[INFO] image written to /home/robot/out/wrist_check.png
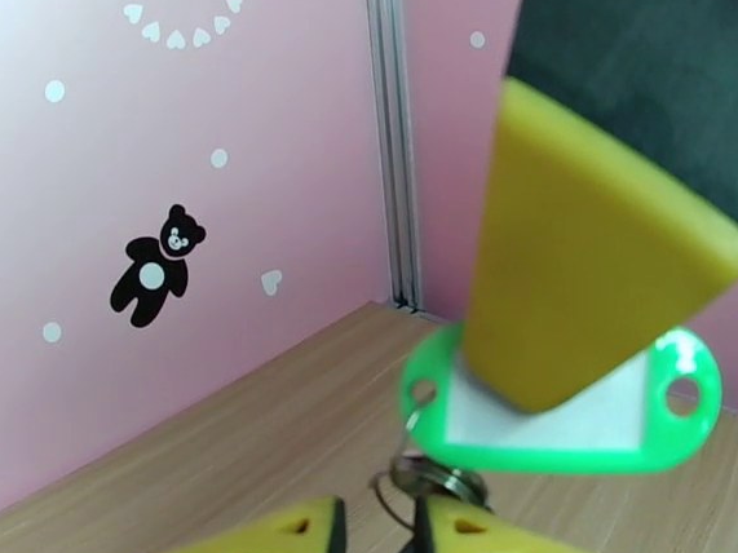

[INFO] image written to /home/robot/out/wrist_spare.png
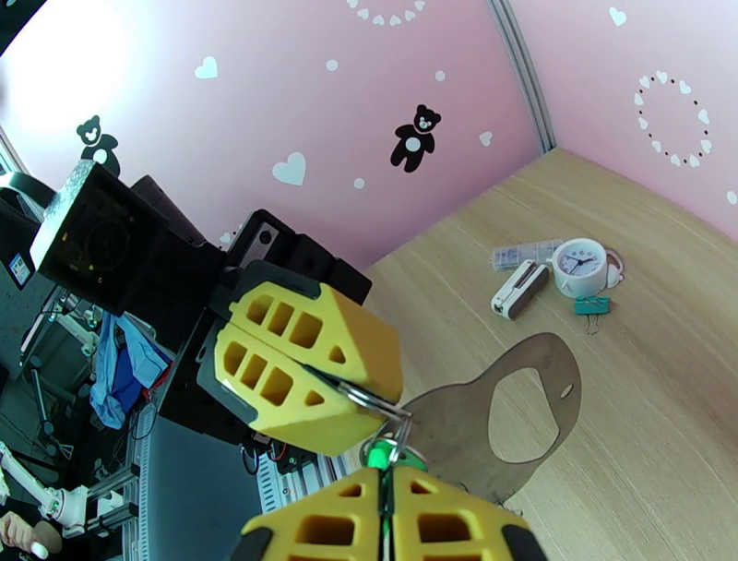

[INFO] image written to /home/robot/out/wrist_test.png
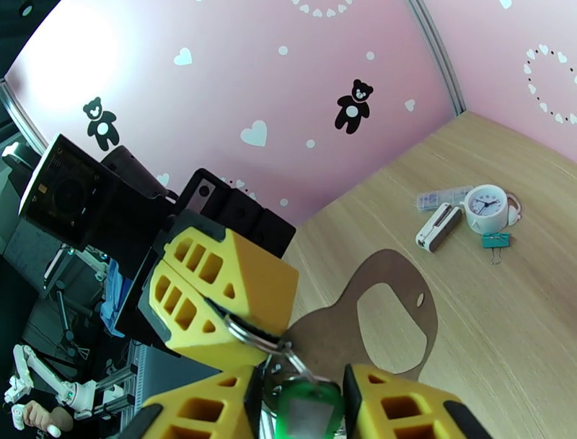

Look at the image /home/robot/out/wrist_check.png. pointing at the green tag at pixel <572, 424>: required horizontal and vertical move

Needs 1.0 inches right and 1.2 inches up to point at the green tag at pixel <572, 424>.

